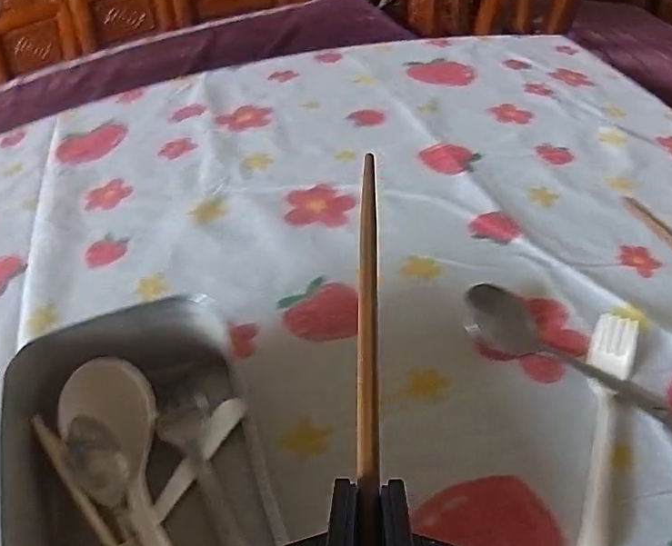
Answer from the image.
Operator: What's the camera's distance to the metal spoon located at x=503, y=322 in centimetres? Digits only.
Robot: 31.2
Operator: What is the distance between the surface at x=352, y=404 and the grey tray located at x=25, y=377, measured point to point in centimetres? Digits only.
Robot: 17.7
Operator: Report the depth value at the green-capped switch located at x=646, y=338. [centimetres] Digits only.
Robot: no green-capped switch in this image
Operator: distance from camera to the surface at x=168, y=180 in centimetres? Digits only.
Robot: 46.0
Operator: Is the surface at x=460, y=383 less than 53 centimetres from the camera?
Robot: yes
